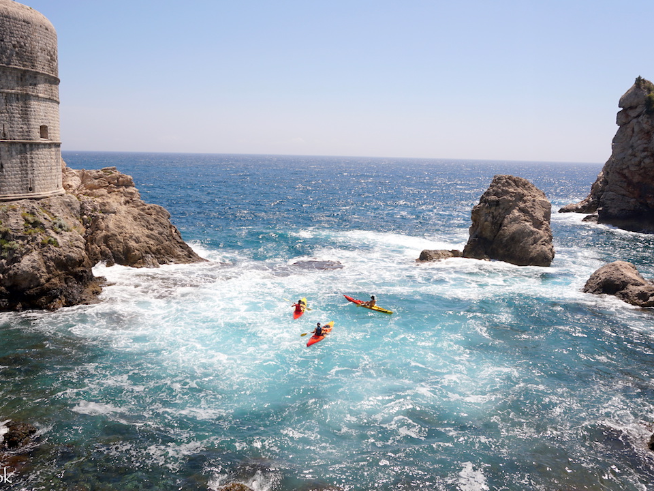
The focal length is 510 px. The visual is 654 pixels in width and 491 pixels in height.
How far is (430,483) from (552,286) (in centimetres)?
2153

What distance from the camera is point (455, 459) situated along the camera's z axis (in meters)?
14.3

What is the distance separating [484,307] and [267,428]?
15591 millimetres

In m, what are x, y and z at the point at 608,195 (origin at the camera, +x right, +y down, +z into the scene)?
(29.56, -5.27, 56.03)

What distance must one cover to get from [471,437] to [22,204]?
23.5m

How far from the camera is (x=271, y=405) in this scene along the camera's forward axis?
1663cm

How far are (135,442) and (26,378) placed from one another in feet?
19.1

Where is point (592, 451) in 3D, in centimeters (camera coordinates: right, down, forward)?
(739, 577, 1485)

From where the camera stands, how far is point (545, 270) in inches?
1384

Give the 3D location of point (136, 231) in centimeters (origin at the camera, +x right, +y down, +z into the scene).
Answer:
(-1212, -89, 3178)

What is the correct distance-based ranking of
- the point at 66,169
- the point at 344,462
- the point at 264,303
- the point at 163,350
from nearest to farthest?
1. the point at 344,462
2. the point at 163,350
3. the point at 264,303
4. the point at 66,169

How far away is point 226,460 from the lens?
13.6m

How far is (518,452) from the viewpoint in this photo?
14699 millimetres

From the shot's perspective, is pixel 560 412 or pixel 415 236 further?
pixel 415 236

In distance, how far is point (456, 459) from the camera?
14279 mm

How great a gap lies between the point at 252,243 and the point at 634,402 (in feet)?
97.7

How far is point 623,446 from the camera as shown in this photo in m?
15.1

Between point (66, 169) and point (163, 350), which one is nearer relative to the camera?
point (163, 350)

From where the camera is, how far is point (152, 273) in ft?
98.5

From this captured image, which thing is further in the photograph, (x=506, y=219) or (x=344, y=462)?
(x=506, y=219)

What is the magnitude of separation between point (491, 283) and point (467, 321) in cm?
751

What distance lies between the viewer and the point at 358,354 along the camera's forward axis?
20914 millimetres

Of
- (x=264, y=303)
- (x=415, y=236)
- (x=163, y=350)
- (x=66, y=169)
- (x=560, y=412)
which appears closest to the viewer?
(x=560, y=412)
